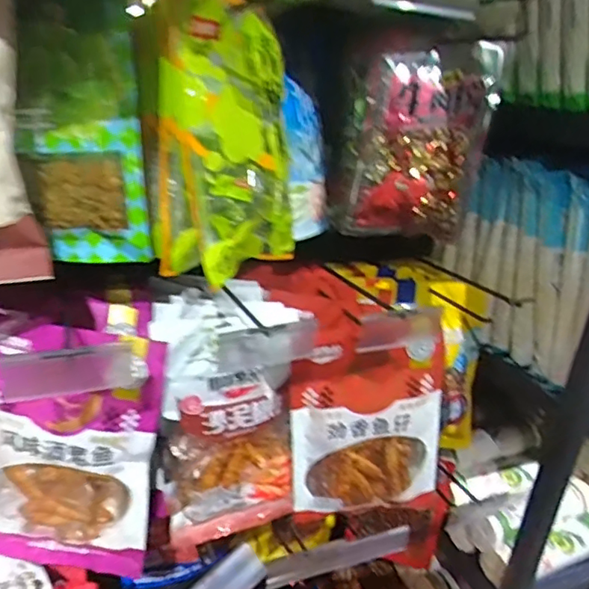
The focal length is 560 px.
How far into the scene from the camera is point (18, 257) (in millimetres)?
460

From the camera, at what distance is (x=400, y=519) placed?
3.291ft

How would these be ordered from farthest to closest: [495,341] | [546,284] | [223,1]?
1. [495,341]
2. [546,284]
3. [223,1]

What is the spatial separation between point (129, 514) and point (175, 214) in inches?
13.21

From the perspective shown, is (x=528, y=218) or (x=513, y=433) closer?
(x=528, y=218)

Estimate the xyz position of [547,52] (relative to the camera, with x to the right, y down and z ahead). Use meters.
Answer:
(0.329, -0.315, 0.726)

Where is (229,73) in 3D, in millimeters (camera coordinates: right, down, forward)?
(-61, -205, 517)

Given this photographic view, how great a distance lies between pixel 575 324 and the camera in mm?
734

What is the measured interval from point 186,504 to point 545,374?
513 mm

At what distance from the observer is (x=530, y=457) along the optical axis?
103.5 centimetres

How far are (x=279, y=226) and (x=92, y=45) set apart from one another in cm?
24.2

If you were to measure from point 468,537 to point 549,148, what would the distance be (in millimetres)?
611

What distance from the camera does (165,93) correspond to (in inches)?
19.20

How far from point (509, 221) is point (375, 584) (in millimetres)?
747

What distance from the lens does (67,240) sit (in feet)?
1.75

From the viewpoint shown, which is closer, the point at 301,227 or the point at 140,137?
the point at 140,137

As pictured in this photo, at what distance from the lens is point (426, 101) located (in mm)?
680

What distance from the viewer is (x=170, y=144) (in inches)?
19.90

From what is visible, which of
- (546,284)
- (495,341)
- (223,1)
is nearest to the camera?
(223,1)

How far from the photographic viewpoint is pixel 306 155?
0.70m

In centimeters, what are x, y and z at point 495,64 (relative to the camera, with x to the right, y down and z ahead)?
(25.4, -29.0, 70.5)

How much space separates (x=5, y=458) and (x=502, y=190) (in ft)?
2.44
